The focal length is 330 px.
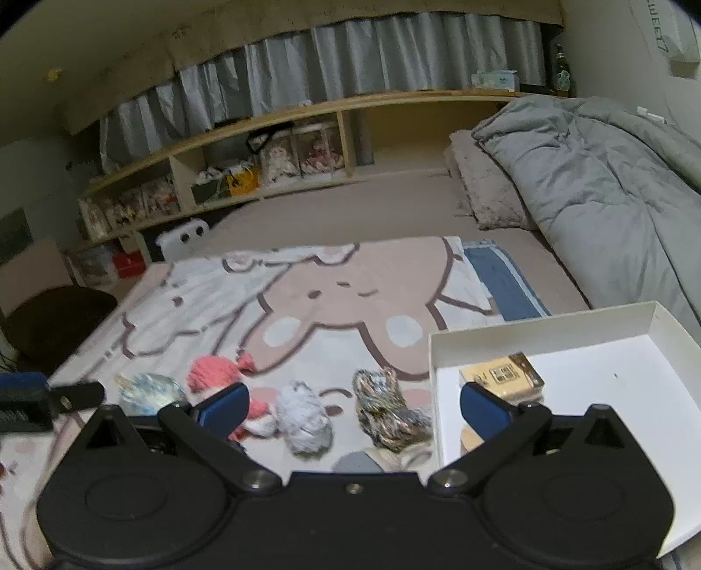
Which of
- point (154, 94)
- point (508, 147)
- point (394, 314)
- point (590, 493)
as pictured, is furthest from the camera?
point (154, 94)

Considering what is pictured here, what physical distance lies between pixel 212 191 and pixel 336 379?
114.4 cm

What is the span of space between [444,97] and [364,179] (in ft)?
1.33

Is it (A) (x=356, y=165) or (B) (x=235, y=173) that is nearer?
(B) (x=235, y=173)

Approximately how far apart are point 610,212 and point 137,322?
875 mm

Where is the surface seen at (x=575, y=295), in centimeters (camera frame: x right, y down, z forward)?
(35.5, -1.5, 44.9)

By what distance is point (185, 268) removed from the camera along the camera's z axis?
66.5 cm

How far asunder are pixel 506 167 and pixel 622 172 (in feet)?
0.92

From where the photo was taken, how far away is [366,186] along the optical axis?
103.0 cm

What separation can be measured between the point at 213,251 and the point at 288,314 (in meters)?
0.42

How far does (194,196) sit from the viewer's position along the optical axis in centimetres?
120.4

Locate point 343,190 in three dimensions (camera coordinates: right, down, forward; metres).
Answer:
(-0.044, -0.372, 1.023)

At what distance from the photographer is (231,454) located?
0.202ft

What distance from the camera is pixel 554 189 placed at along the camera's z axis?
530 mm

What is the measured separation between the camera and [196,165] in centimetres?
121.5

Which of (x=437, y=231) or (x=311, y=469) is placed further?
(x=437, y=231)

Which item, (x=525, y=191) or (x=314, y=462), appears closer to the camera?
(x=314, y=462)

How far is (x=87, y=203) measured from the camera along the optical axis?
1173 mm

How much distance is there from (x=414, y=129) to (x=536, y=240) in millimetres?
802

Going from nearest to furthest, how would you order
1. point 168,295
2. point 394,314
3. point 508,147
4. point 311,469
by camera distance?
point 311,469
point 394,314
point 168,295
point 508,147

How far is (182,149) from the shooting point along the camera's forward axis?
1.03 metres

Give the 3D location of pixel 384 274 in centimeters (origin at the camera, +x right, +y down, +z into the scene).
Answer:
(4.5, -5.1, 54.0)

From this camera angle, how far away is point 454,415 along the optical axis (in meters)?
0.29
